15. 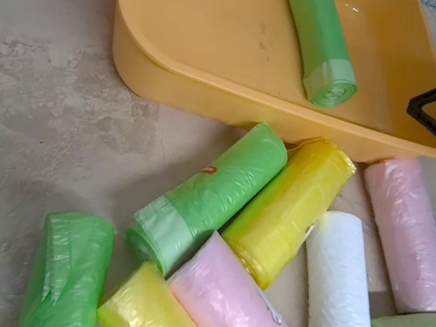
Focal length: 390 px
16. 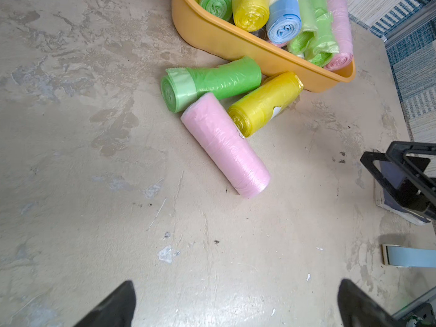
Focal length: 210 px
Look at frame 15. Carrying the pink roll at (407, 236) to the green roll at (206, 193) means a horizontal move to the left in the frame.
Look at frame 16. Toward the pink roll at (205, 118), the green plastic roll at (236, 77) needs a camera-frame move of 0.04 meters left, 0.06 meters down and 0.04 meters back.
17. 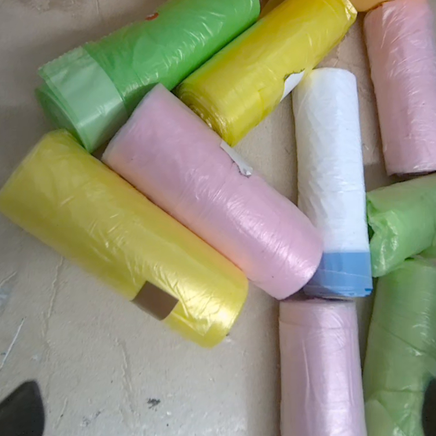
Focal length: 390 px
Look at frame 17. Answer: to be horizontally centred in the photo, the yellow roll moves right.
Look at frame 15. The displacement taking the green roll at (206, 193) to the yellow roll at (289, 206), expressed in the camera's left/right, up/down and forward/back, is 0.06 meters right, 0.01 meters down and 0.02 meters forward.
